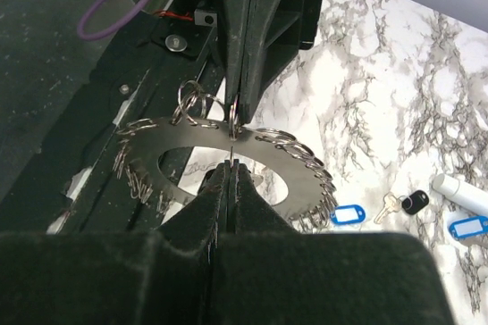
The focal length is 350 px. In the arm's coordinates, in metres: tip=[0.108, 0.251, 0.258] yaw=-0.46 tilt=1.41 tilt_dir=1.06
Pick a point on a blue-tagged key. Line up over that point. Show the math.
Blue-tagged key: at (478, 225)
Where the gripper would land: (178, 264)
Offset right in the picture ≈ 0.369 m
Offset up in the picture ≈ 0.051 m
Picture right, in the arm's axes = (cos(yaw), sin(yaw)) = (cos(-0.46), sin(-0.46)) = (0.896, -0.444)
Picture up, in the arm's axes = (-sin(yaw), cos(yaw)) = (0.444, 0.896)
Move = offset right × picture right + offset up × picture up = 0.369 × (0.896, -0.444) + 0.051 × (0.444, 0.896) = (0.353, -0.118) m
Goal = tip + move = (0.108, 0.251) + (0.353, -0.118) = (0.461, 0.133) m
Distance to move = √(0.353² + (-0.118)²) = 0.372 m
Lined up to begin with (within 0.02 m)? 0.372 ≥ 0.02, so no
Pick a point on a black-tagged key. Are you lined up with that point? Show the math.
Black-tagged key: at (412, 204)
Where the gripper would land: (178, 264)
Offset right in the picture ≈ 0.293 m
Offset up in the picture ≈ 0.080 m
Picture right, in the arm's axes = (cos(yaw), sin(yaw)) = (cos(-0.46), sin(-0.46)) = (0.896, -0.444)
Picture up, in the arm's axes = (-sin(yaw), cos(yaw)) = (0.444, 0.896)
Move = offset right × picture right + offset up × picture up = 0.293 × (0.896, -0.444) + 0.080 × (0.444, 0.896) = (0.298, -0.058) m
Goal = tip + move = (0.108, 0.251) + (0.298, -0.058) = (0.406, 0.193) m
Distance to move = √(0.298² + (-0.058)²) = 0.304 m
Lined up (within 0.02 m)? 0.304 ≥ 0.02, so no
